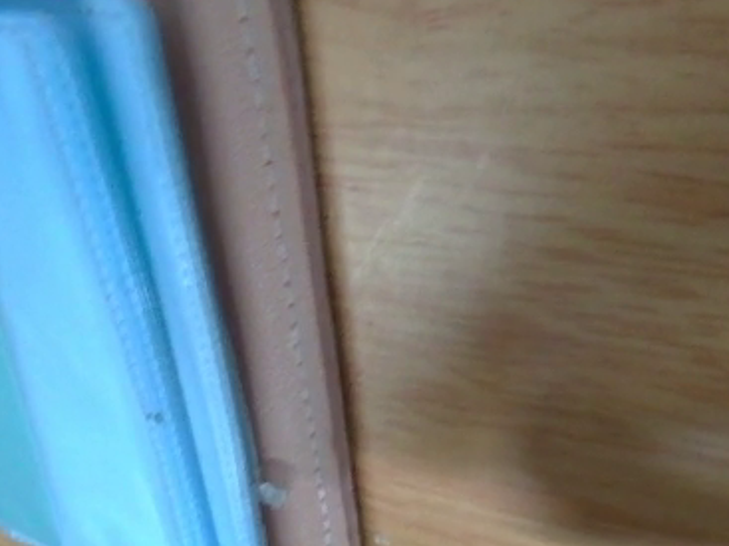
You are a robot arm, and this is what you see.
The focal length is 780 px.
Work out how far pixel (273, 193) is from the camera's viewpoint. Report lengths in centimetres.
8.9 centimetres
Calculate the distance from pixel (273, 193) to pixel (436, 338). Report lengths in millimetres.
25 millimetres
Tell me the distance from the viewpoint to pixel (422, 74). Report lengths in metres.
0.078 metres
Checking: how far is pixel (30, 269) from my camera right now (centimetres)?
10.0 centimetres
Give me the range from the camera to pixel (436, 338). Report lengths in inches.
3.6 inches
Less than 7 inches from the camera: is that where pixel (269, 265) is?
yes
